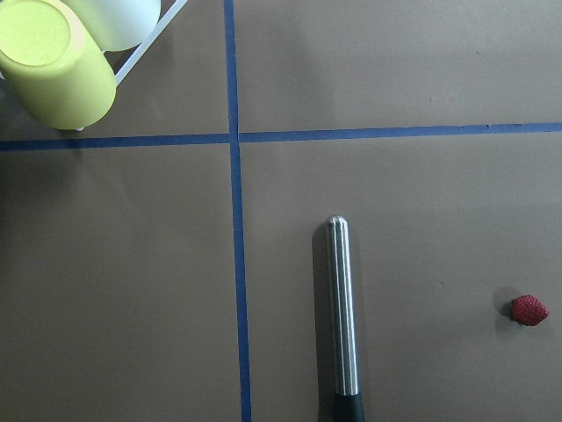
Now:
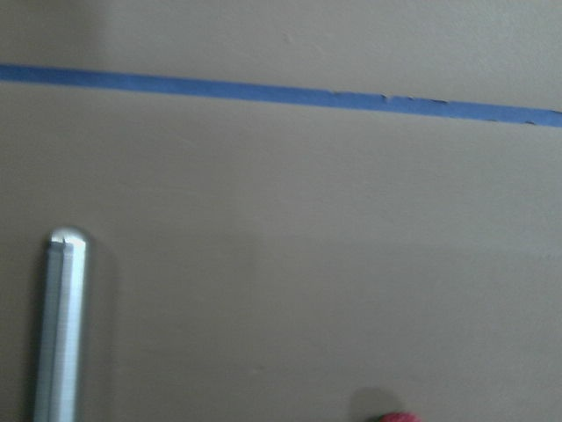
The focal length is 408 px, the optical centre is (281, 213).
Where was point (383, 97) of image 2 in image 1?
[487, 125]
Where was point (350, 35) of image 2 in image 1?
[465, 94]
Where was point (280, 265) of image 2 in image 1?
[444, 224]
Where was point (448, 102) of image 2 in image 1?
[522, 124]
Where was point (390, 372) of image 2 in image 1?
[512, 277]
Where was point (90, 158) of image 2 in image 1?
[334, 178]
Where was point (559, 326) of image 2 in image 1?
out of view
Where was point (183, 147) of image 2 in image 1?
[383, 165]
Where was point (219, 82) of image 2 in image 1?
[398, 128]
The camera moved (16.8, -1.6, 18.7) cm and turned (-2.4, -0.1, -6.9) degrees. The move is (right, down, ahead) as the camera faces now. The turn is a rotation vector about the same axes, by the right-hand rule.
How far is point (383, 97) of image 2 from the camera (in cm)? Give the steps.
Same point in image 1: (487, 125)
Lens distortion: small
Without the rotation = (487, 125) rotated by (2.4, 0.1, 6.9) degrees = (500, 133)
Shift in x = 500 − 383 = 117 px
Pixels from centre = 500 − 281 = 219 px
Depth = (focal length × move right − pixels from centre × move ahead) ÷ shift = (408 × 16.8 − 219 × 18.7) ÷ 117 = (6854.4 − 4095.3) ÷ 117 = 2759.1 ÷ 117 = 23.6 cm
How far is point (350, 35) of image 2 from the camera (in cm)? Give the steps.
Same point in image 1: (465, 94)
Lens distortion: small
Without the rotation = (465, 94) rotated by (2.4, 0.1, 6.9) degrees = (482, 99)
Shift in x = 482 − 350 = 132 px
Pixels from centre = 482 − 281 = 201 px
Depth = (focal length × move right − pixels from centre × move ahead) ÷ shift = (408 × 16.8 − 201 × 18.7) ÷ 132 = (6854.4 − 3758.7) ÷ 132 = 3095.7 ÷ 132 = 23.5 cm
